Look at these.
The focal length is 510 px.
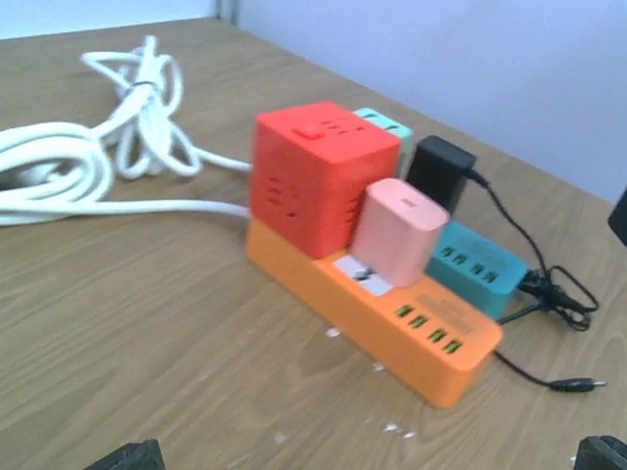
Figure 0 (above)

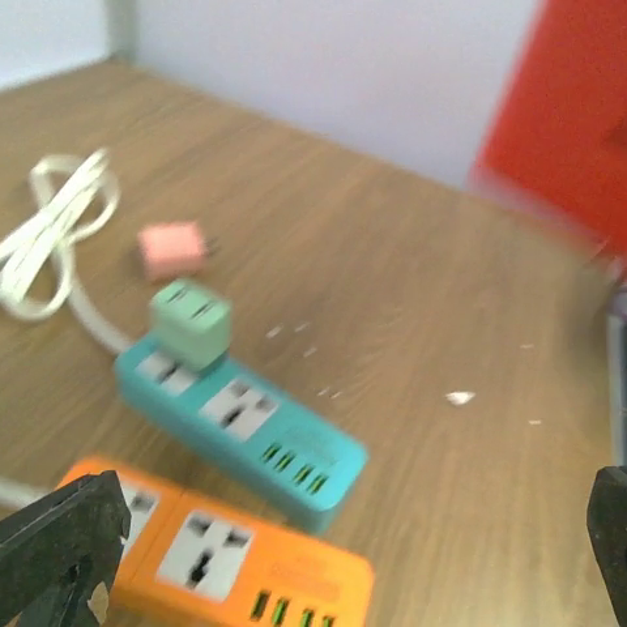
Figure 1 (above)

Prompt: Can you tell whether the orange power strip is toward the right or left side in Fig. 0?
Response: right

